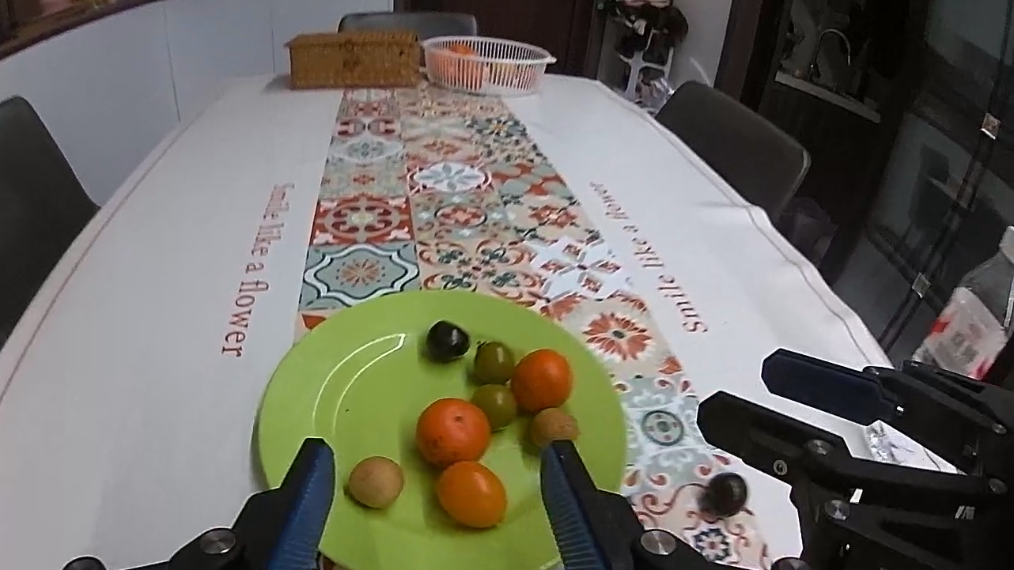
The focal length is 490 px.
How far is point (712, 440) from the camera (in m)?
0.139
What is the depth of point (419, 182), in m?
0.545
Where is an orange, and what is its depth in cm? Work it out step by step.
Location: (471, 493)
Edges: (446, 514), (499, 478)
Size in the image = √((499 − 446)² + (514 − 478)²) = 64 px
Actual size ≈ 3.3 cm
Depth = focal length × actual size / size in the image = 490 × 3.3 / 64 = 25.3 cm
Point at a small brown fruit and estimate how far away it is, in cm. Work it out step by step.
Location: (374, 481)
Edges: (351, 470), (399, 494)
Size in the image = √((399 − 351)² + (494 − 470)²) = 54 px
Actual size ≈ 2.8 cm
Depth = focal length × actual size / size in the image = 490 × 2.8 / 54 = 25.4 cm
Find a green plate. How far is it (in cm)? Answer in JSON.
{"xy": [333, 390], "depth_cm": 30.3}
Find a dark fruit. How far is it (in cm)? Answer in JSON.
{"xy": [728, 491], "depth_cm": 24.4}
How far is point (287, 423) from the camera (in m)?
0.273
